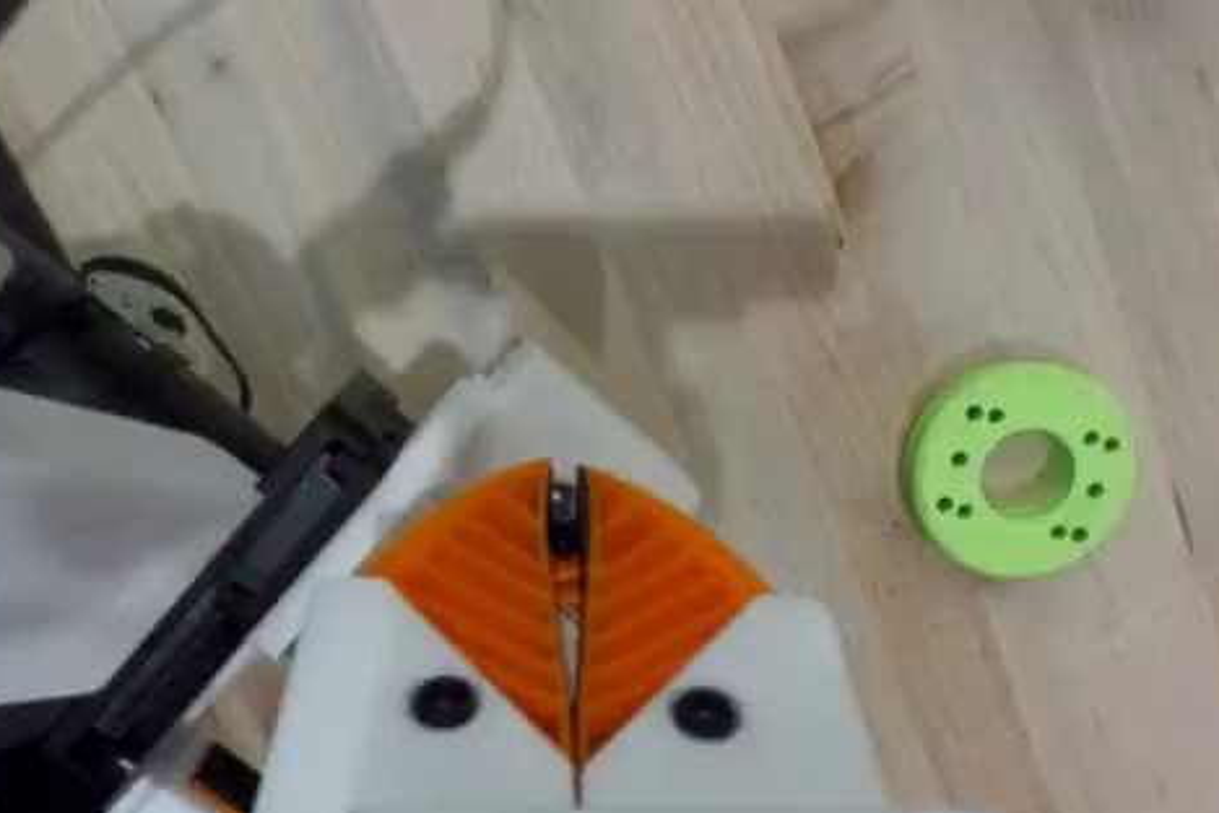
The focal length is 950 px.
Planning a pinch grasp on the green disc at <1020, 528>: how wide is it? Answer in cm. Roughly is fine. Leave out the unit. 9
